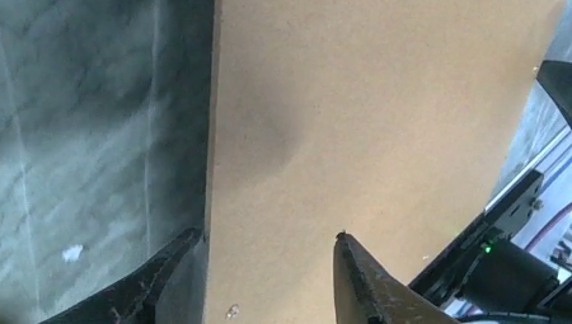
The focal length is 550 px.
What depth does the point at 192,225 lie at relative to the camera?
0.691 ft

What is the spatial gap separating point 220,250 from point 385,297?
12.5cm

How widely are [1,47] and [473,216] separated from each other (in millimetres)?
372

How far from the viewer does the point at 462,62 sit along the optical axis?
11.26 inches

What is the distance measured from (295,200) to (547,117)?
0.998 ft

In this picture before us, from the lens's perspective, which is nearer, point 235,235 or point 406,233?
point 235,235

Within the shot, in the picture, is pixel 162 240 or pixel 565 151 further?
pixel 565 151

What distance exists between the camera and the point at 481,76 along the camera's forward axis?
31.1cm

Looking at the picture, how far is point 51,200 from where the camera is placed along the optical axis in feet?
0.532

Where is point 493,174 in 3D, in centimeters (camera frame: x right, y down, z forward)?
(15.9, 1.0, 41.6)

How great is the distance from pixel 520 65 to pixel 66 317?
1.086 ft

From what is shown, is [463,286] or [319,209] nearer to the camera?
[319,209]

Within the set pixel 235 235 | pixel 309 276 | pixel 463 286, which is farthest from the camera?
pixel 463 286

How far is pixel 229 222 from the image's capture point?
0.208 m

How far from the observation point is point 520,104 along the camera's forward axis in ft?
1.262

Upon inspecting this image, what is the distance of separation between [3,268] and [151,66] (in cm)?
7.4

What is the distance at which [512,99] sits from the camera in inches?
14.54

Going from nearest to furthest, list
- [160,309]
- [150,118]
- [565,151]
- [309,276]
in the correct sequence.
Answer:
1. [160,309]
2. [150,118]
3. [309,276]
4. [565,151]

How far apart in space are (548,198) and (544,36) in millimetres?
253

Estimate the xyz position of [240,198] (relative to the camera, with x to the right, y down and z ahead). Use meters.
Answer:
(-0.017, 0.014, 0.207)

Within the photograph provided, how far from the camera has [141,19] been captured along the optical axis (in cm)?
15.5

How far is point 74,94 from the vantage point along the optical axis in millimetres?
152

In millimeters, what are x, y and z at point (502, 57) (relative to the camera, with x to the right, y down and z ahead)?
(128, -61, 321)
